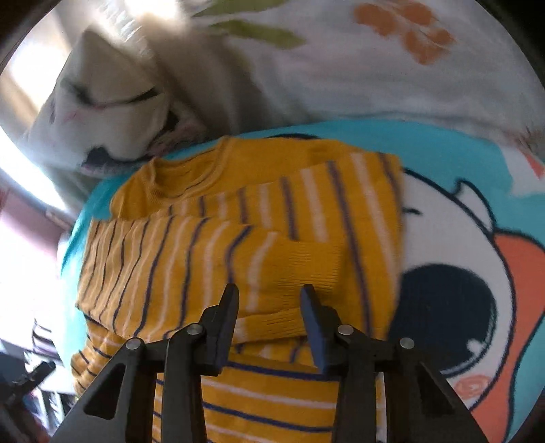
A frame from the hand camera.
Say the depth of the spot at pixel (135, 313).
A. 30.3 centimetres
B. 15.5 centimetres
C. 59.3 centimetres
B
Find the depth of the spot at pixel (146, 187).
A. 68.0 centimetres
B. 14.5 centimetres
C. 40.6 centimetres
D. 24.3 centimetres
D
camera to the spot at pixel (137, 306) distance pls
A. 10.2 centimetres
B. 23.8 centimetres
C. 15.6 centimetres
C
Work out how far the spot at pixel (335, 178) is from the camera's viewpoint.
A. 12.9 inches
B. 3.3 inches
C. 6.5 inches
C
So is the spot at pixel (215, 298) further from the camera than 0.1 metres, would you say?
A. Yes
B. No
A
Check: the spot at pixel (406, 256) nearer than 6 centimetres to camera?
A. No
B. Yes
A
